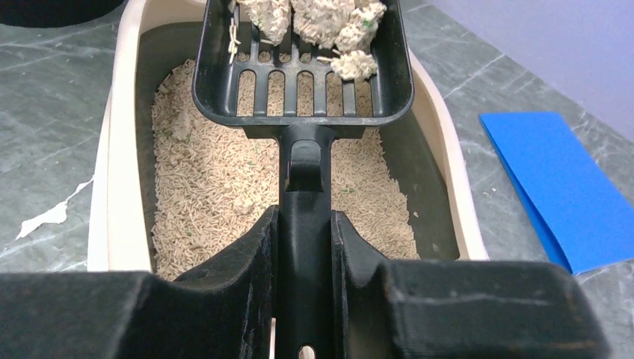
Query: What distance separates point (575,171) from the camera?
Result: 43.8 centimetres
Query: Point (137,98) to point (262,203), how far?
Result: 13.0 centimetres
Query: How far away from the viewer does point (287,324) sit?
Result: 11.0 centimetres
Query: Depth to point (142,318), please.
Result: 3.9 centimetres
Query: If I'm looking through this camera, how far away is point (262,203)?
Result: 29.6 centimetres
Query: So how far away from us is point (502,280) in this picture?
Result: 3.4 centimetres
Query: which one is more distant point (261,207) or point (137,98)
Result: point (261,207)
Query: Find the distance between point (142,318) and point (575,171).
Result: 54.2 centimetres
